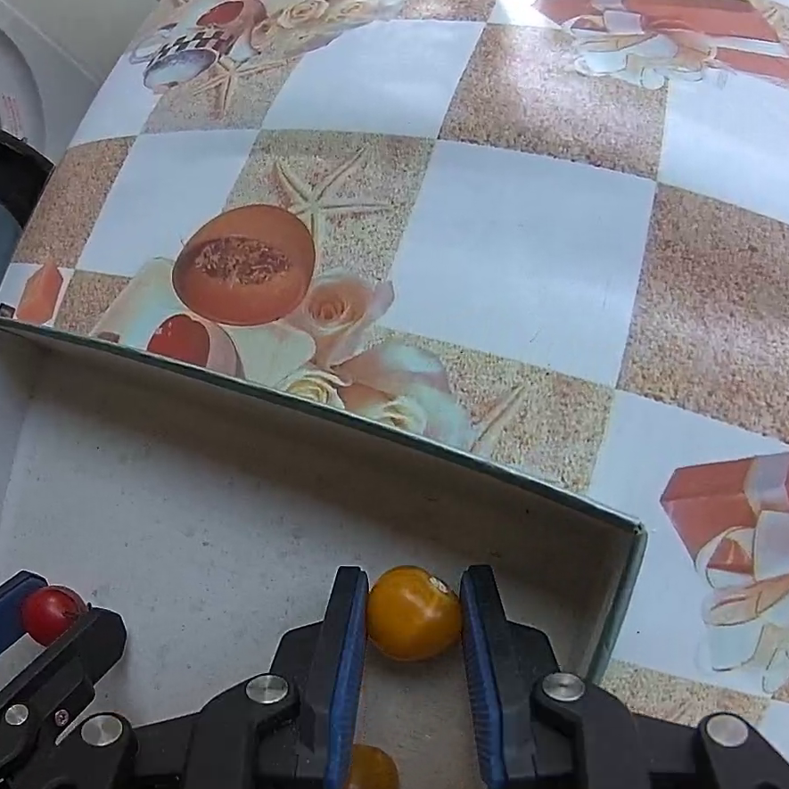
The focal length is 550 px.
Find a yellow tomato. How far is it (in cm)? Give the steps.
Pixel: (412, 612)
Opposite edges: (414, 566), (414, 660)
Size in the image = 660 - 566 = 94 px
True size ≈ 2.1 cm
Distance = focal length × true size / size in the image = 550 × 2.1 / 94 = 12.3 cm
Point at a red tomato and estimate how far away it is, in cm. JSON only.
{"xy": [50, 608], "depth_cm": 13.6}
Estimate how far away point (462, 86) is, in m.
0.150
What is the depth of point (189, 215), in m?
0.168
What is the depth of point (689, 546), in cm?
11.9
